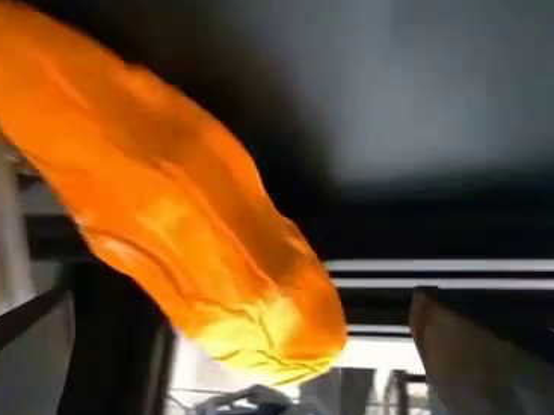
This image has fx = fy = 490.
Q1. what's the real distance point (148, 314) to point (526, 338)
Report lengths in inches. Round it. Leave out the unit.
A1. 4

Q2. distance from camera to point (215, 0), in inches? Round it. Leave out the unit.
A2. 4

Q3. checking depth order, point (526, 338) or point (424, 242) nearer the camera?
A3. point (526, 338)

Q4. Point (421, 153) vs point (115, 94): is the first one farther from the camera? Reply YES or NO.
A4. YES.

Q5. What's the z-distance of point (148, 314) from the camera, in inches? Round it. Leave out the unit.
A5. 6

